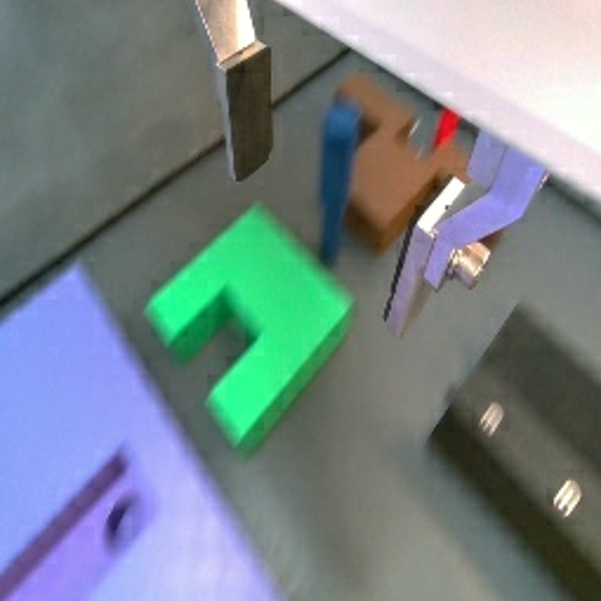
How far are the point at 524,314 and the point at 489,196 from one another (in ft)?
0.570

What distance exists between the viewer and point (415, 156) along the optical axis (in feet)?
1.032

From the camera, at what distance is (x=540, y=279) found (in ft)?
0.981

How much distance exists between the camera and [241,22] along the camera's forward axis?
150 millimetres

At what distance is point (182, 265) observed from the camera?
30.0 centimetres

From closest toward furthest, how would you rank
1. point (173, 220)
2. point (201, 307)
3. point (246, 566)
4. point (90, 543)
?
point (246, 566) → point (90, 543) → point (201, 307) → point (173, 220)

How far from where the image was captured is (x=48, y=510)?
0.558ft

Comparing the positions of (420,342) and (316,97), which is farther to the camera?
(316,97)

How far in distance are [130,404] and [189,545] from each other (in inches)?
2.53

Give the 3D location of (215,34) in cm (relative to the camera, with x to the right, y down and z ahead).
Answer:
(-3.4, -8.1, 14.8)

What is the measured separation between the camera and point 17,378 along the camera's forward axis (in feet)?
0.648

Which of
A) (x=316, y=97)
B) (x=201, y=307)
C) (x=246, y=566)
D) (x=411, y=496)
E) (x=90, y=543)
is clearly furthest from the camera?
(x=316, y=97)

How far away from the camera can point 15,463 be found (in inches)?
7.04

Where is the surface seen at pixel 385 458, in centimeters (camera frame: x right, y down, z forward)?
(5.4, 7.6, 23.6)

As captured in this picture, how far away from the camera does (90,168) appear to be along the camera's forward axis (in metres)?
0.300

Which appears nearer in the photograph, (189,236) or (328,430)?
(328,430)

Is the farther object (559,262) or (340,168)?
(559,262)

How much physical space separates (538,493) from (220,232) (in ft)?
0.842

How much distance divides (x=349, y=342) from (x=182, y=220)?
0.545ft

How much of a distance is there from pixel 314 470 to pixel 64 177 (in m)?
0.258

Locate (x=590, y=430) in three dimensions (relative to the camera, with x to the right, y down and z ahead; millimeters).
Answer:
(177, 59, 226)

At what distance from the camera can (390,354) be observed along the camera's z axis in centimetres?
26.8

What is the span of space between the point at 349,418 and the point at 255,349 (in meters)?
0.072
